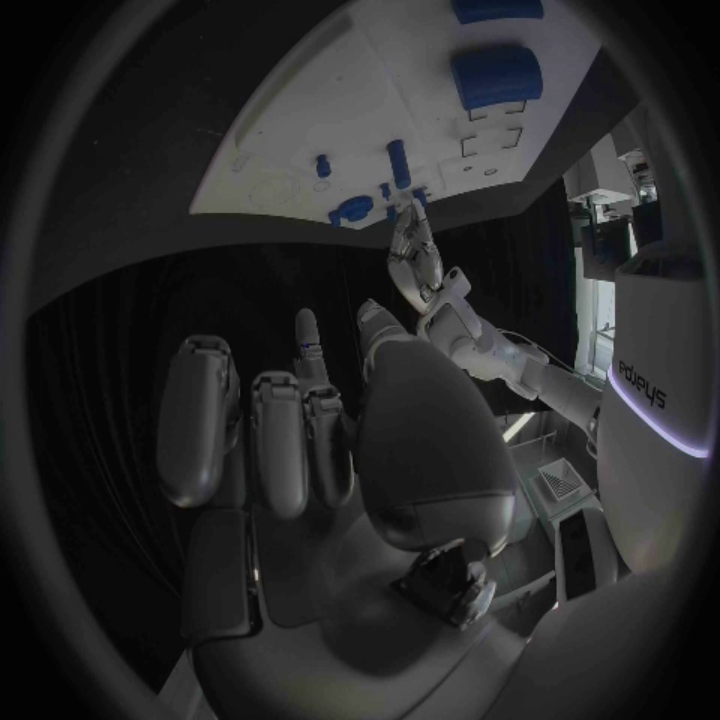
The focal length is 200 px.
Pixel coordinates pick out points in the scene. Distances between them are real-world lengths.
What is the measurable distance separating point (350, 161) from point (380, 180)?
0.101 meters

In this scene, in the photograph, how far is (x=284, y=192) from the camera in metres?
0.214

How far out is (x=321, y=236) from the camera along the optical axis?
17.58 inches

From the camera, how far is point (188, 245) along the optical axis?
0.741 feet

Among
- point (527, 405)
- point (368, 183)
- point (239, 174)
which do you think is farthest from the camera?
point (527, 405)

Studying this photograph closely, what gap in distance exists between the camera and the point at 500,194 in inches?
13.24

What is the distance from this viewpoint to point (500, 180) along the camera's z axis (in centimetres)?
25.0

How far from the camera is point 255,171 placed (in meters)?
0.154

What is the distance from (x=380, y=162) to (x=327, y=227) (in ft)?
0.807

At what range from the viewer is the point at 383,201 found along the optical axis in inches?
13.07

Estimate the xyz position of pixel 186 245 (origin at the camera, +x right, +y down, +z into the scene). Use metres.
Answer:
(-0.256, -0.137, 0.223)

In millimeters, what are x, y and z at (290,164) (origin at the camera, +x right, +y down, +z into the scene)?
(-60, -142, 146)

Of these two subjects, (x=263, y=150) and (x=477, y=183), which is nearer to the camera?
(x=263, y=150)

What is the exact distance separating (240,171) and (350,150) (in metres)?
0.107

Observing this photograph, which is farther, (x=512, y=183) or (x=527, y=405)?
(x=527, y=405)

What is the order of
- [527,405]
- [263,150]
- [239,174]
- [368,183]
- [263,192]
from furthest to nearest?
[527,405]
[368,183]
[263,192]
[239,174]
[263,150]

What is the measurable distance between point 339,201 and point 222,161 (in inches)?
7.96

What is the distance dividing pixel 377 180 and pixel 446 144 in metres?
0.108

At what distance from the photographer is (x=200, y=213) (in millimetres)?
178

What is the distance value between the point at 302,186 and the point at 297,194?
0.017 m

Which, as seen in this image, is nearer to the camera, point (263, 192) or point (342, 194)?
point (263, 192)

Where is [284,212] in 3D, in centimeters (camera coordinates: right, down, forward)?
(-10.8, -17.8, 26.5)

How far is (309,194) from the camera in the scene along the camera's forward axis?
24.0cm
